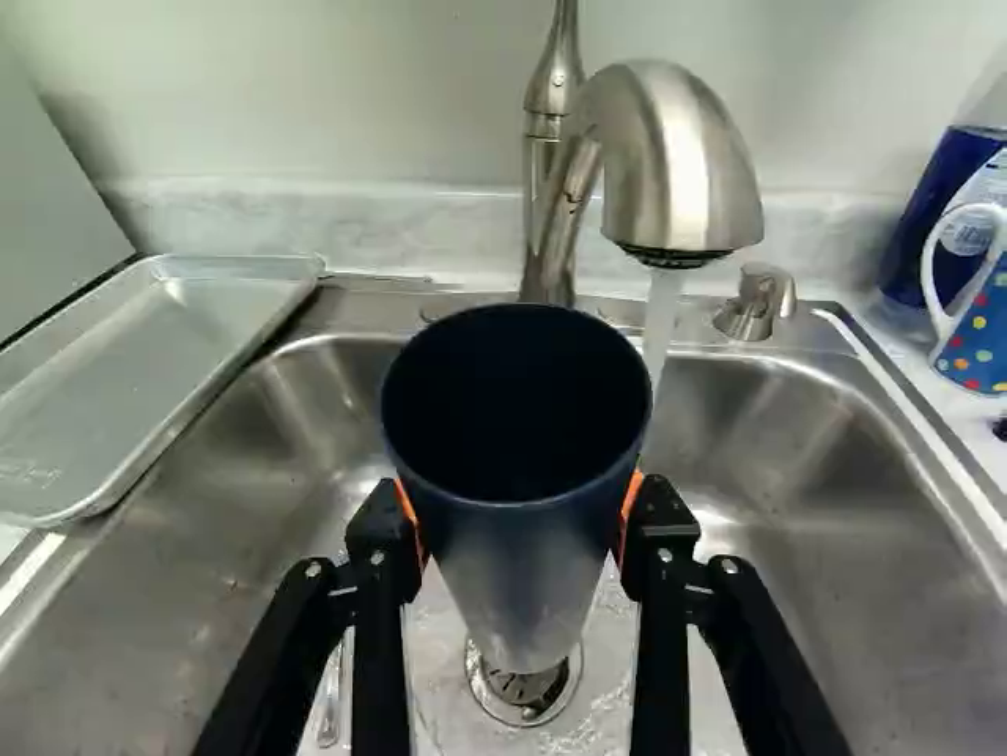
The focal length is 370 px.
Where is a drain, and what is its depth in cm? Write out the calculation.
Pixel: (520, 700)
Opposite edges: (469, 682), (575, 687)
Size in pixels = sqrt((575 - 469)^2 + (687 - 682)^2) = 106 px
Physical size: about 9.7 cm
Distance = focal length * physical size / size in pixels = 370 * 9.7 / 106 = 33.9 cm
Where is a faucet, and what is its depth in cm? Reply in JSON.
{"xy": [683, 205], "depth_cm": 11.4}
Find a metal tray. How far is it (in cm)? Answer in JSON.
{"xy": [103, 385], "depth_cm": 30.8}
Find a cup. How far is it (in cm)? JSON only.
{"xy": [515, 405], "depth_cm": 15.7}
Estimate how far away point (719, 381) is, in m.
0.348
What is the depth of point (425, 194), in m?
0.391
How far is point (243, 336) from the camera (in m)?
0.352
